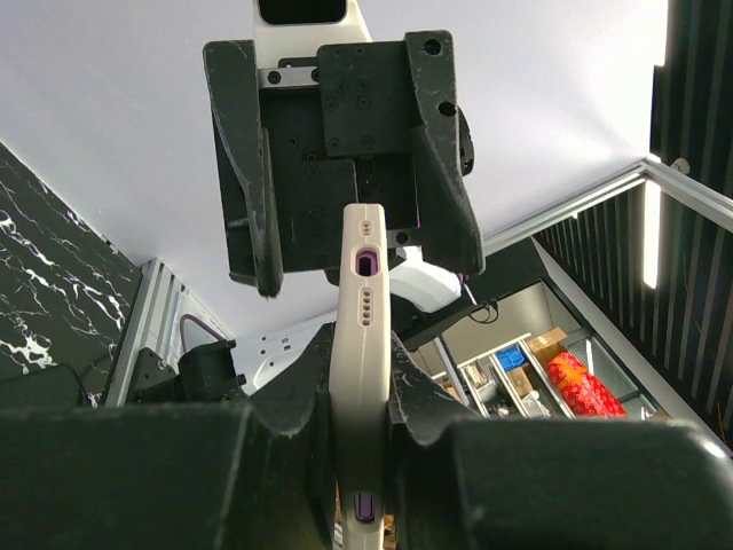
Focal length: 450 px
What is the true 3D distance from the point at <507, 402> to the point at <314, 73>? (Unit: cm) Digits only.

416.1

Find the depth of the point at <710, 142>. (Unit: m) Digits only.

2.195

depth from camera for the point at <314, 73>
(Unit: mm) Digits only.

202

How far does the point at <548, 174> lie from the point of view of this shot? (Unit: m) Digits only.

0.863

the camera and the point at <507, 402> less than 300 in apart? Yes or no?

Yes.

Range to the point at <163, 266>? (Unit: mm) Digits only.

802

